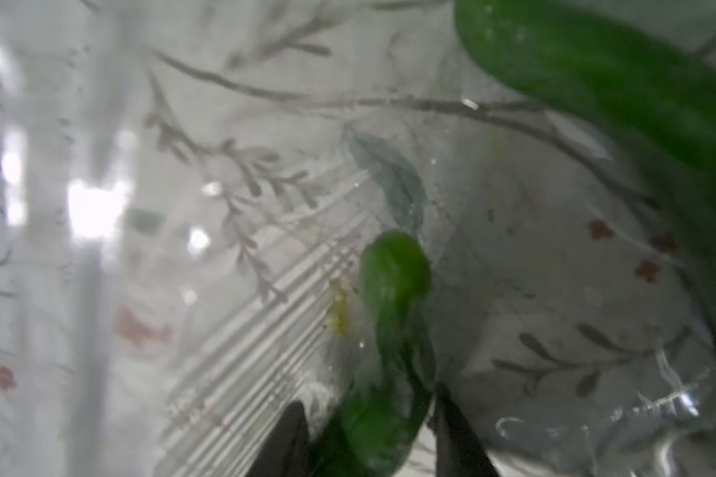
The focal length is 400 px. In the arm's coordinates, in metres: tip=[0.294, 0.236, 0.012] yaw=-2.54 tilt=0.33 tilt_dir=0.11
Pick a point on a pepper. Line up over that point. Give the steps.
Pepper: pixel (360, 450)
Spot straight below the gripper: (379, 425)
Gap right in the image ≈ -0.002 m
Gap up in the image ≈ 0.000 m
Image right, in the arm's axes = (cos(yaw), sin(yaw)) = (cos(-2.54), sin(-2.54)) = (-0.824, -0.566)
Image up, in the arm's axes = (-sin(yaw), cos(yaw)) = (0.566, -0.824)
Move = gap right × image right + gap up × image up = -0.002 × (-0.824, -0.566) + 0.000 × (0.566, -0.824) = (0.002, 0.001) m
Goal = tip + move = (0.294, 0.236) + (0.002, 0.001) = (0.296, 0.237) m
Distance to move = √(0.002² + 0.001²) = 0.002 m
Lined up before moving (within 0.02 m)? 0.002 < 0.02, so yes
